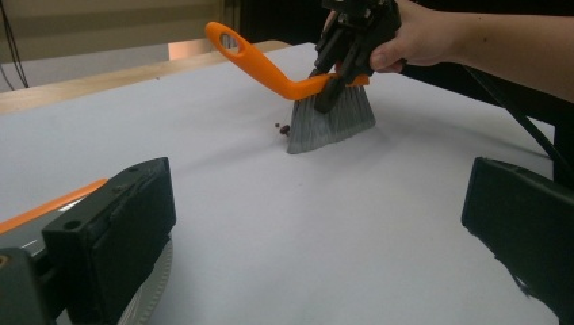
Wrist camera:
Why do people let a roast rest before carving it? Resting helps the meat hold on to its juices, so less runs out when it's cut.
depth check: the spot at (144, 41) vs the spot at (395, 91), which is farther The spot at (144, 41)
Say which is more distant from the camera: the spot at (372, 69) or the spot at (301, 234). The spot at (372, 69)
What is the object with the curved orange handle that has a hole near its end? It's a hand brush for sweeping.
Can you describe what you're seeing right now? I see a person's hand and a black gripper-like device holding an orange-handled brush against a pale tabletop, next to a few small dark bits, with black gripper fingers in the foreground.
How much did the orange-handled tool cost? I can't tell what it cost just from looking at it.
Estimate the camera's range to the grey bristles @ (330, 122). 34.8 centimetres
